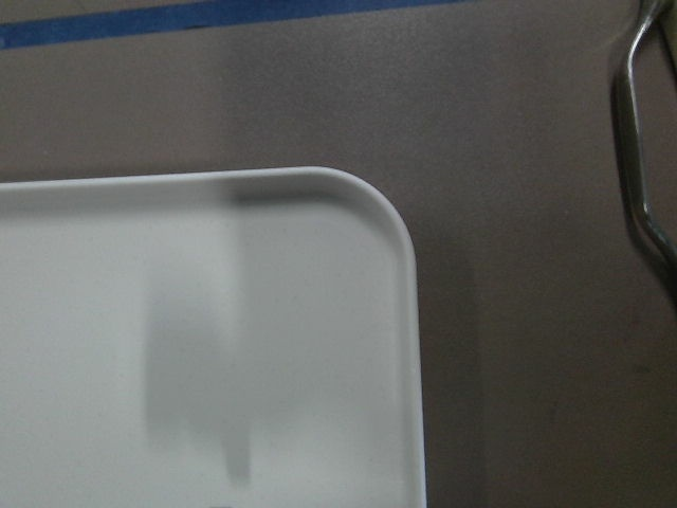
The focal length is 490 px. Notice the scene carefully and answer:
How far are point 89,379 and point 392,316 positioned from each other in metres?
0.113

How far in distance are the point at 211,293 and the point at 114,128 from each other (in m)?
0.073

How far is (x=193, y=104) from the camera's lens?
0.182 metres

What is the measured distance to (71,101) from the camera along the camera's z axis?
7.30 inches

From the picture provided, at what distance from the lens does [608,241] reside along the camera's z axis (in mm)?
168

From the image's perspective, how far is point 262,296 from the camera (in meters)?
0.175

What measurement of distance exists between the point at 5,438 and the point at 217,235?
4.29 inches

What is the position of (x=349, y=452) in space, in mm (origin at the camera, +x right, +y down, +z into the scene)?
(3, 69, 170)

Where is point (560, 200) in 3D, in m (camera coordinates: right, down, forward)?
(0.076, -0.018, 0.170)

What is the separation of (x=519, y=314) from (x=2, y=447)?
19.4cm

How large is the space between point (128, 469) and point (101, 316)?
0.183 feet

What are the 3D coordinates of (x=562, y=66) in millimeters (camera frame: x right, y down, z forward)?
(78, -65, 172)

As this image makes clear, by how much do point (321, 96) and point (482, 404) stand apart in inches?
4.84

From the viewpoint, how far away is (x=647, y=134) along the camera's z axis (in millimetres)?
167

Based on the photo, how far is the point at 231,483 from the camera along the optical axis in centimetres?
17.2

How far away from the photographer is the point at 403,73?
0.577 ft

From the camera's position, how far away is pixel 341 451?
170mm

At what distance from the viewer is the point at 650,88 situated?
6.60 inches
